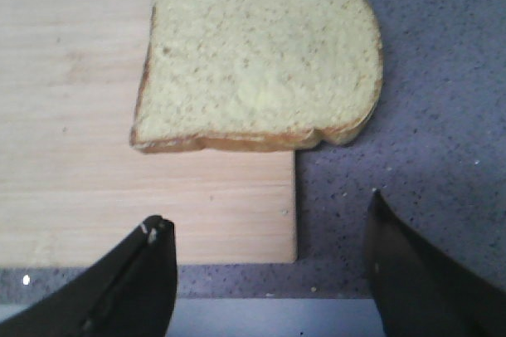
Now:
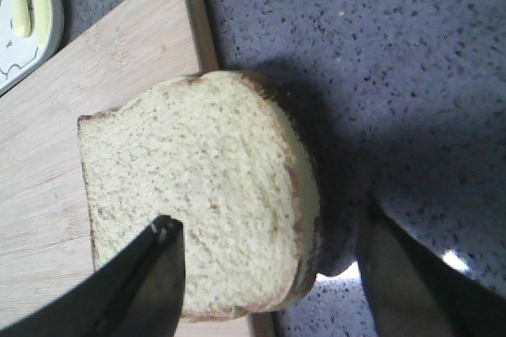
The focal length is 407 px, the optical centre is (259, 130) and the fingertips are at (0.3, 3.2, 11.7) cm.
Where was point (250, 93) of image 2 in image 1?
out of view
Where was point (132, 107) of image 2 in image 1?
out of view
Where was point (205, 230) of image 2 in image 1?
[294, 77]
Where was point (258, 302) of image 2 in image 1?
[335, 127]
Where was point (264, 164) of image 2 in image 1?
[359, 43]
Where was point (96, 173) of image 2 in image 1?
[171, 19]
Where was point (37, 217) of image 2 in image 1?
[12, 57]
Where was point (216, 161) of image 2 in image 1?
[317, 33]
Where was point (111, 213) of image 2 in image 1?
[182, 53]
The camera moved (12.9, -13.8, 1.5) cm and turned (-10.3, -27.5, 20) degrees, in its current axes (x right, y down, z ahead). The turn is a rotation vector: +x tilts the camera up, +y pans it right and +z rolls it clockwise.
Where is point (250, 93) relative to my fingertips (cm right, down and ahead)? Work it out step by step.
Match in image 1: out of view, so can't triangulate
Depth ≈ 16.7 cm
Right of the camera = (x - centre x) · depth / focal length = (250 - 259) · 16.7 / 407 = -0.4 cm
Down from the camera = (y - centre y) · depth / focal length = (93 - 130) · 16.7 / 407 = -1.5 cm
From the fingertips = (right, down, depth) - fingertips = (-0.4, -1.5, 16.7) - (0.3, 3.2, 11.7) = (-0.7, -4.7, 5.0) cm
Would the fingertips close on that exact spot? no
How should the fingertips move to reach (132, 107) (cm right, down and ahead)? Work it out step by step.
Match in image 1: out of view, so can't triangulate
Depth ≈ 21.3 cm
Right of the camera = (x - centre x) · depth / focal length = (132 - 259) · 21.3 / 407 = -6.6 cm
Down from the camera = (y - centre y) · depth / focal length = (107 - 130) · 21.3 / 407 = -1.2 cm
From the fingertips = (right, down, depth) - fingertips = (-6.6, -1.2, 21.3) - (0.3, 3.2, 11.7) = (-6.9, -4.4, 9.6) cm
Would the fingertips close on that exact spot? no
